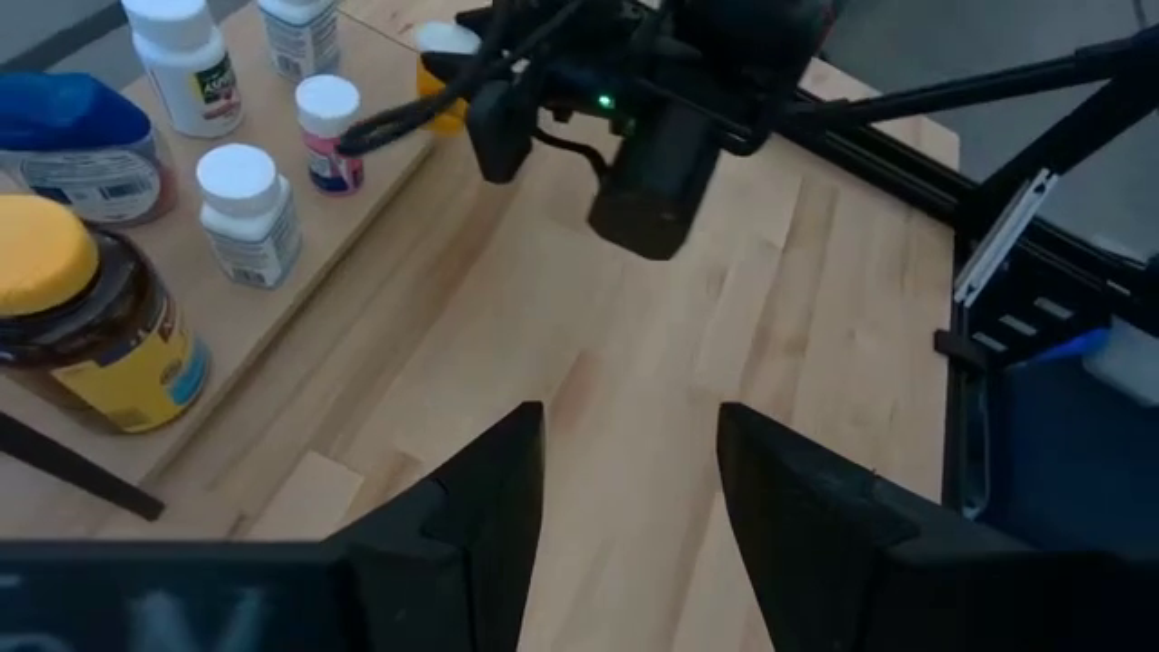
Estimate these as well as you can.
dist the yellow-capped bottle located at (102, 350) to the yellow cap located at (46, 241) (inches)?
About 1.9 inches, straight-line.
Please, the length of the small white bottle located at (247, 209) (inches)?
3.5 inches.
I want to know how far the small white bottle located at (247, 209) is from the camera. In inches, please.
Maybe 12.7 inches.
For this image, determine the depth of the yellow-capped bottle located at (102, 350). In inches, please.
Estimated at 9.8 inches.
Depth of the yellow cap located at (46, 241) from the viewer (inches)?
8.8 inches.
